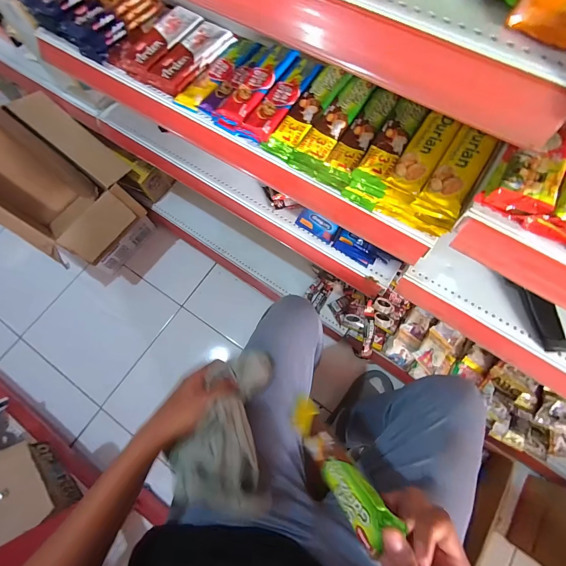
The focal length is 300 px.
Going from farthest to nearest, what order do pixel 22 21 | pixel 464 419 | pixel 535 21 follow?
pixel 22 21, pixel 464 419, pixel 535 21

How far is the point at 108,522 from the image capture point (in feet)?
1.04

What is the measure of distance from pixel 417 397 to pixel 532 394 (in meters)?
0.48

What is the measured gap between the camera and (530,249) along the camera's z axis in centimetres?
33.8

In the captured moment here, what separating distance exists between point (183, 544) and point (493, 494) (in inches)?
32.23

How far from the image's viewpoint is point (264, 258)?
973 millimetres

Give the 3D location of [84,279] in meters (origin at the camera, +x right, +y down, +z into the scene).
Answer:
(-0.736, -0.013, 1.100)

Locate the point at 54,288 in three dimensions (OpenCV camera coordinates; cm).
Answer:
(-113.6, 2.4, 147.4)

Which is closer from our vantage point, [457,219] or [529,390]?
[457,219]

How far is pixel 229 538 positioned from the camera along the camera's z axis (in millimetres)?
393

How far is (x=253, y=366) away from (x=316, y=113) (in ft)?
1.33

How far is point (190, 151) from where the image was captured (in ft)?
2.44

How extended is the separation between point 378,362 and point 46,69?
1.26 metres

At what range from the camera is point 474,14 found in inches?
8.88

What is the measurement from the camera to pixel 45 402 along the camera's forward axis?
3.241 feet

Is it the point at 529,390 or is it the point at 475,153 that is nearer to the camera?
the point at 475,153

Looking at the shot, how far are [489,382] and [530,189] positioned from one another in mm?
694

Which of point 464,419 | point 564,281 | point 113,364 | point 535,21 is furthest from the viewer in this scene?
point 113,364

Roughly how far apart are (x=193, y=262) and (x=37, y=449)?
0.72 metres

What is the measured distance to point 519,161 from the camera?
31.3 centimetres

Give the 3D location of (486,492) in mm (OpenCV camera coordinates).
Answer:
(543, 557, 794)

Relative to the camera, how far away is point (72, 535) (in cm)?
29.3
